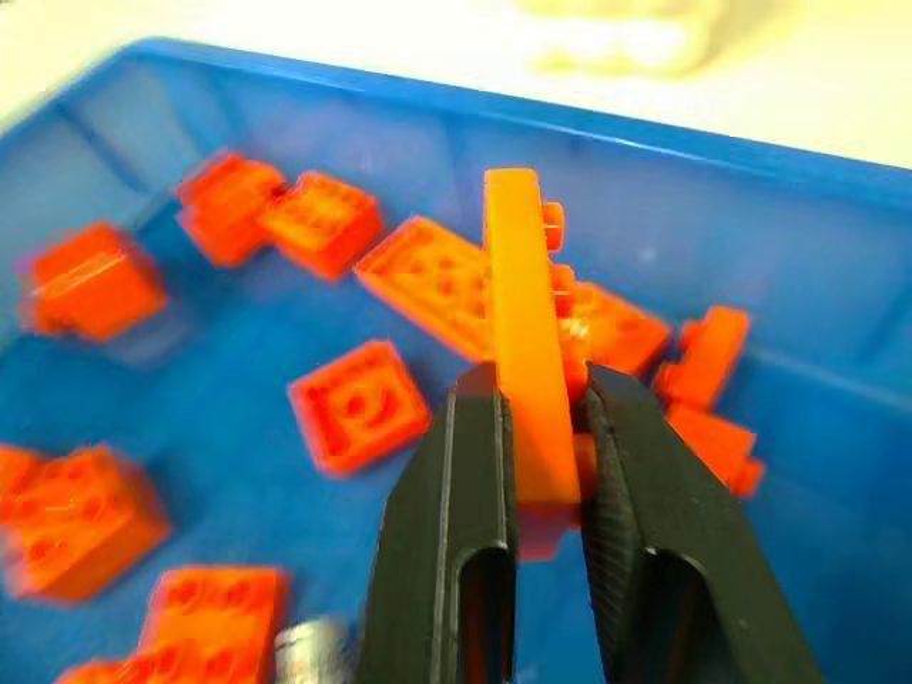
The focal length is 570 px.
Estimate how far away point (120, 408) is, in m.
0.203
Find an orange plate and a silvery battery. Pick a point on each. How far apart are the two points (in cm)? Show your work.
Orange plate: at (359, 406), depth ≈ 17.0 cm
Silvery battery: at (311, 649), depth ≈ 13.4 cm
Gap across the image ≈ 5.5 cm
Depth gap = 17.0 − 13.4 = 3.6 cm
Total distance = √(gap across the image² + depth gap²) = √(5.5² + 3.6²) = 6.6 cm
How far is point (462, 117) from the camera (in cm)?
16.0
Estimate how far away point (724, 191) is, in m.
0.131
